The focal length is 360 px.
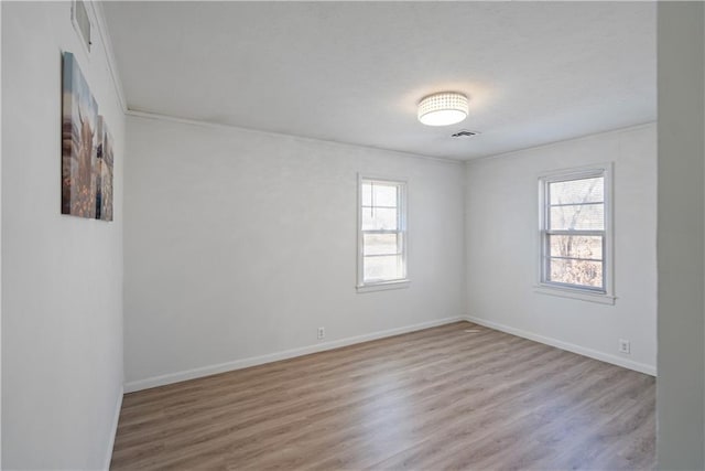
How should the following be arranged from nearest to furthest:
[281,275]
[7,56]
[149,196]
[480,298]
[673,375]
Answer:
[673,375], [7,56], [149,196], [281,275], [480,298]

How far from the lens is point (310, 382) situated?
11.4 feet

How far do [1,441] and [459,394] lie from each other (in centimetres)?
315

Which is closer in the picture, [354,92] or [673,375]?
[673,375]

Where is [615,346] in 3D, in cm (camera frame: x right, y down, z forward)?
(291, 123, 395)

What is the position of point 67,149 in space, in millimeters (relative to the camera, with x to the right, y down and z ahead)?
(-960, -290, 1201)

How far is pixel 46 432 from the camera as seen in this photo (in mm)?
1047

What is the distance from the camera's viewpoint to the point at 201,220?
3604 mm

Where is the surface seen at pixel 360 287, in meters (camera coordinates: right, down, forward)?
(0.11, 0.68, 4.68)

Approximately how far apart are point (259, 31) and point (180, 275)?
96.9 inches

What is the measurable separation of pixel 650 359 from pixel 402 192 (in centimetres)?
336

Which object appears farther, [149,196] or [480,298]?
[480,298]

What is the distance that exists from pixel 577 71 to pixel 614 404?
2.72 metres

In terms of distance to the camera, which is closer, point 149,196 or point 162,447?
point 162,447

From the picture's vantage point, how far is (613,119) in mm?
3523

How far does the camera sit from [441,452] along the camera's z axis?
2377 millimetres

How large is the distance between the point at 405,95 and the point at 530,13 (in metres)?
1.17

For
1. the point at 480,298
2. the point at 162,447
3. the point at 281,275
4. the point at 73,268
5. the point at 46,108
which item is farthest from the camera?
the point at 480,298

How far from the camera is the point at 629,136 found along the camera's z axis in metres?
3.81

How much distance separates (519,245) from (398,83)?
328 cm

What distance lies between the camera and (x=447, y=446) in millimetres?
2447

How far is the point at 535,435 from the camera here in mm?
2580

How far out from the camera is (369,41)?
2.07 m
